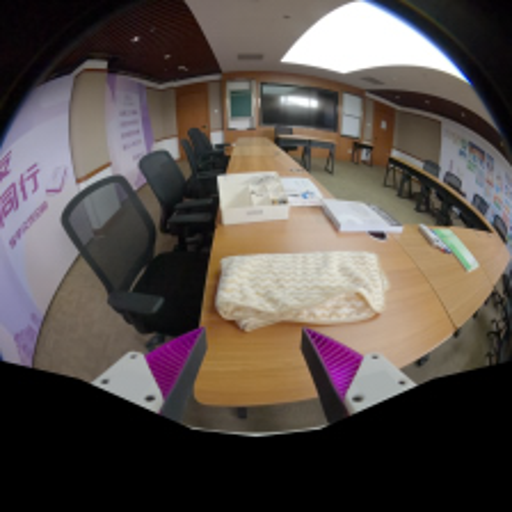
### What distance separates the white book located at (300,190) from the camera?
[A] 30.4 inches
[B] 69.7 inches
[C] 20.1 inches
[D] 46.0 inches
A

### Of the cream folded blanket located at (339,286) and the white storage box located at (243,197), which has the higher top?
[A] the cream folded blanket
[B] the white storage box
B

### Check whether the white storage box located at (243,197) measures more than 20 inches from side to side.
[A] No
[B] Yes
A

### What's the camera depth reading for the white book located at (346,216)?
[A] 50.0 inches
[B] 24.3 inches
B

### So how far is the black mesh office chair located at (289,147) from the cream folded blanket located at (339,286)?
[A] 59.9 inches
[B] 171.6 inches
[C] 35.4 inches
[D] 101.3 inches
B

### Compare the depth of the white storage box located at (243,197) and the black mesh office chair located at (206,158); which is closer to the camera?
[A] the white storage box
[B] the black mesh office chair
A

